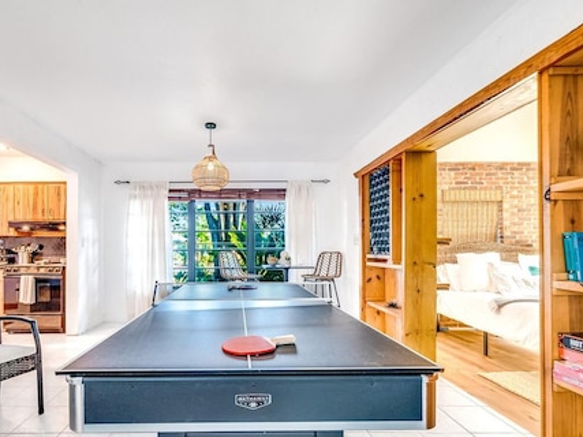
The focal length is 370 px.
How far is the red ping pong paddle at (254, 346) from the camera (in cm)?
132.0
